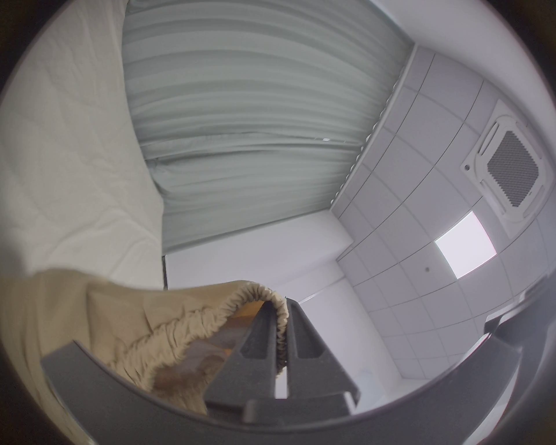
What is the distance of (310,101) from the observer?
1.101m

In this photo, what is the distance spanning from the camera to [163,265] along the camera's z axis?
1.630m

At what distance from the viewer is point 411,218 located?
1503mm

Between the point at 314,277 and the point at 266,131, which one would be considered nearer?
the point at 266,131

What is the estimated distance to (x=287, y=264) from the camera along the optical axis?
2070mm

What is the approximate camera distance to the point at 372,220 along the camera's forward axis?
2.052 m

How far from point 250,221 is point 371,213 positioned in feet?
5.886

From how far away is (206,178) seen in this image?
1.282 meters

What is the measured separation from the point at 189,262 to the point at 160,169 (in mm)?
1219

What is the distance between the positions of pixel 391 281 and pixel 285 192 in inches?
84.49

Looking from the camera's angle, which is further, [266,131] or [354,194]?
[354,194]

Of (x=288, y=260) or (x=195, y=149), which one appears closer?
(x=195, y=149)

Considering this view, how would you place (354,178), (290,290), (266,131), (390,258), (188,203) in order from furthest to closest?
(290,290) > (354,178) > (390,258) > (188,203) > (266,131)

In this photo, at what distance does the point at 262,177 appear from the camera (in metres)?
1.576

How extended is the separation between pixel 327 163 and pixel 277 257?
1444mm

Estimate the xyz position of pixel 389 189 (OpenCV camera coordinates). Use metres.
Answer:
(1.488, -0.439, 1.691)

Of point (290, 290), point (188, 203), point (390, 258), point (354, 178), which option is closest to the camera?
point (188, 203)

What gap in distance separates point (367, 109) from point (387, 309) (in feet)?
10.011

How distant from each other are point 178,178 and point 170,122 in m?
0.475

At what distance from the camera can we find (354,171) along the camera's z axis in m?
2.128

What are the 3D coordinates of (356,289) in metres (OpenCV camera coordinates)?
(1.557, 1.318, 2.628)

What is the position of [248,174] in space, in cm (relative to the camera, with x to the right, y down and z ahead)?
(-29.4, -49.3, 146.8)

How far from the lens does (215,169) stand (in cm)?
126.0
